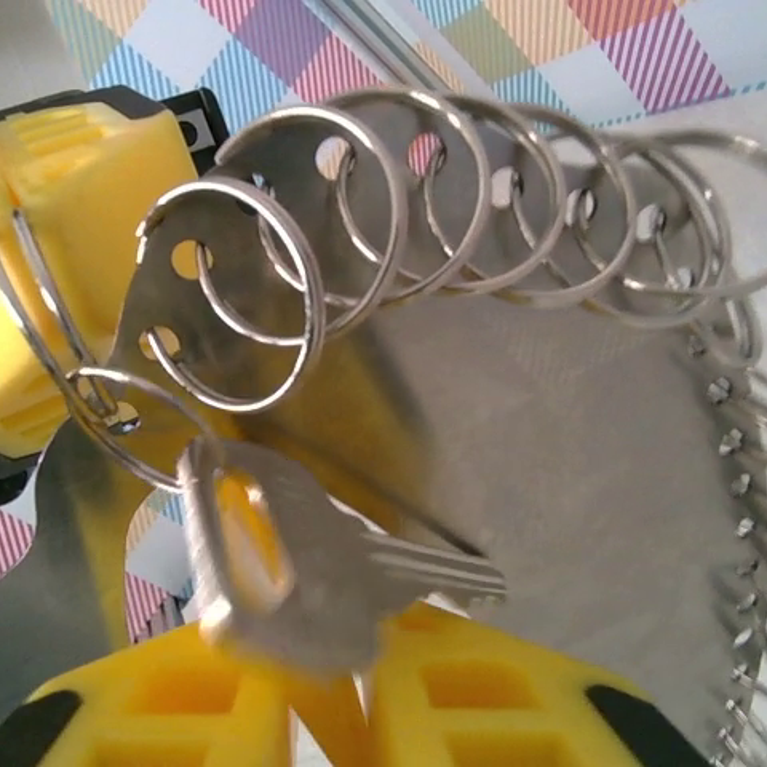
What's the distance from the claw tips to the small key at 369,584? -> Approximately 2.2 cm.
